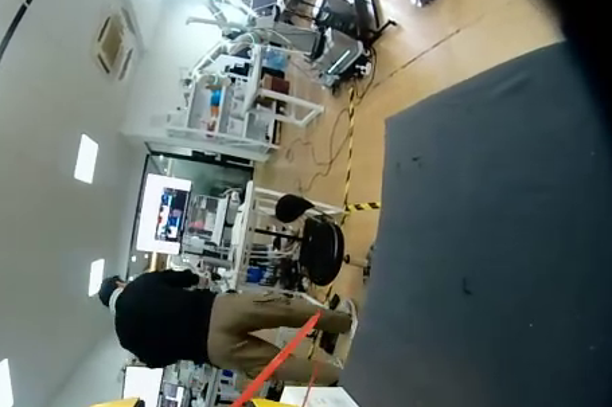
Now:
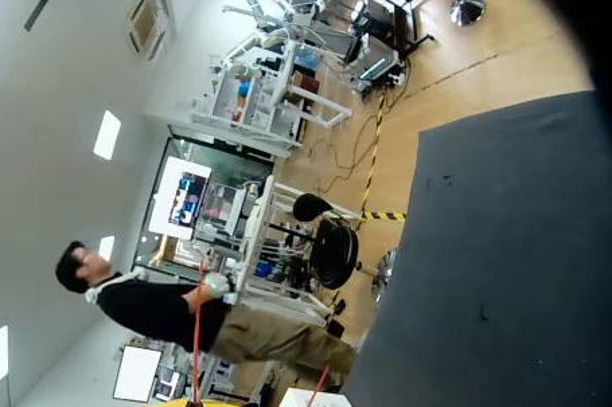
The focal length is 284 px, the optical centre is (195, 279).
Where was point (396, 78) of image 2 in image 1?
[363, 68]
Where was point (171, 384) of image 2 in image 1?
[177, 399]
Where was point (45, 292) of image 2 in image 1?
[42, 321]
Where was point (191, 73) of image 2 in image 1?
[163, 88]
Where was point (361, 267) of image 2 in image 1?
[349, 260]
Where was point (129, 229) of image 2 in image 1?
[118, 250]
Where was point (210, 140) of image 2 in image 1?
[188, 152]
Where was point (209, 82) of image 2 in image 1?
[181, 95]
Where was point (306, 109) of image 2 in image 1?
[279, 110]
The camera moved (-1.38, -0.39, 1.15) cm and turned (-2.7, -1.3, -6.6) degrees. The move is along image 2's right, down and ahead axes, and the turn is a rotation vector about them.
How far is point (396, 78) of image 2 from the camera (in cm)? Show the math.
Match in image 1: (363, 68)
Lens distortion: too large to triangulate
Depth by eye ≈ 127.0 cm
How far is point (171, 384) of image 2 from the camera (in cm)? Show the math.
Match in image 1: (177, 399)
Lens distortion: too large to triangulate
Depth by eye ≈ 256.2 cm
